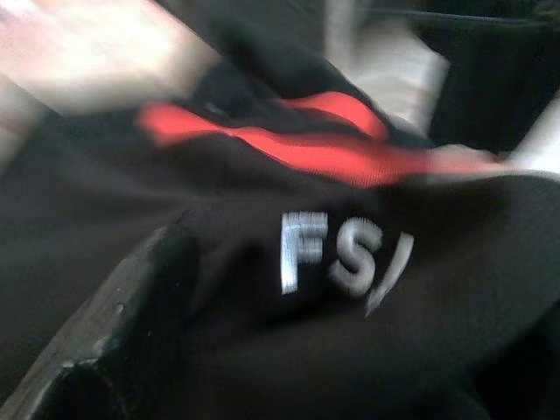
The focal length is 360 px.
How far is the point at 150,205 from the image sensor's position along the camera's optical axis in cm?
12.9

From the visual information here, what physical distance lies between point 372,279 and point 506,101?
3.419 feet

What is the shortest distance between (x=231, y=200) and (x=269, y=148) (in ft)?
0.091

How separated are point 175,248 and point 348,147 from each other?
7.6 centimetres

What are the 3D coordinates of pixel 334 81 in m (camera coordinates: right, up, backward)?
(0.025, 0.063, -0.174)

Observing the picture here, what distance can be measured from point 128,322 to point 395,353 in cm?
4.8

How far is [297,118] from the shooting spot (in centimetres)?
15.8

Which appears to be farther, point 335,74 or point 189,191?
point 335,74

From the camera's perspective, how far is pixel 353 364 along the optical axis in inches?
2.67

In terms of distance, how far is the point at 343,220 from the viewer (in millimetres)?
106

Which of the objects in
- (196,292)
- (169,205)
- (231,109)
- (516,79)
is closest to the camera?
(196,292)

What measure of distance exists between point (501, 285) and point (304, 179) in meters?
0.068

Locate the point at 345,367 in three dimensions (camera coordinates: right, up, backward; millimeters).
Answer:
(12, -30, -69)

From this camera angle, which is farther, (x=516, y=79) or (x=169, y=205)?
(x=516, y=79)

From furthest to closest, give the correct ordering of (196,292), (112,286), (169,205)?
(169,205) > (196,292) > (112,286)

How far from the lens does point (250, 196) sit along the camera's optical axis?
0.383 ft

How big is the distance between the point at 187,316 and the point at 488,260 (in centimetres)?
6.9

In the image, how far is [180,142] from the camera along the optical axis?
5.71 inches

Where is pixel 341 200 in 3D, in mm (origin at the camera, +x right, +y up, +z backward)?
(18, 3, -109)

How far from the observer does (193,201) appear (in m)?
0.128

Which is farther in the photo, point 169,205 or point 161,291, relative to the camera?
point 169,205

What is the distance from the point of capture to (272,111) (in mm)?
165

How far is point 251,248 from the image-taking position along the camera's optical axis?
0.102 metres
